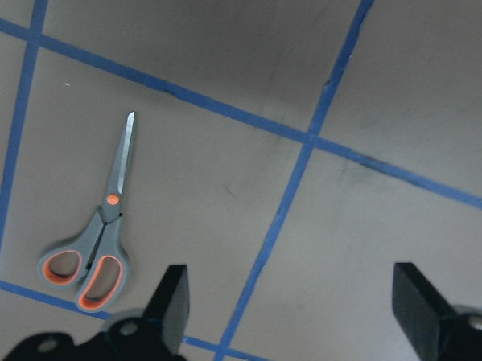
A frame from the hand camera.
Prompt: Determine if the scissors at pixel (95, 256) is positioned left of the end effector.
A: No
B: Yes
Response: B

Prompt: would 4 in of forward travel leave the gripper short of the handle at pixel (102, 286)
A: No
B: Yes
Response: B

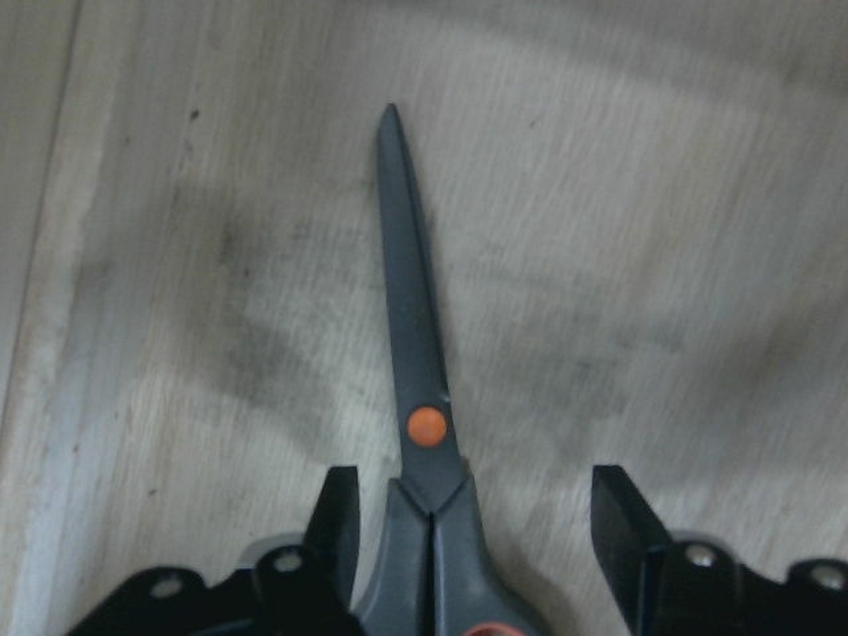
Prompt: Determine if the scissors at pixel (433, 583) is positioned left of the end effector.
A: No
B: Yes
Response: B

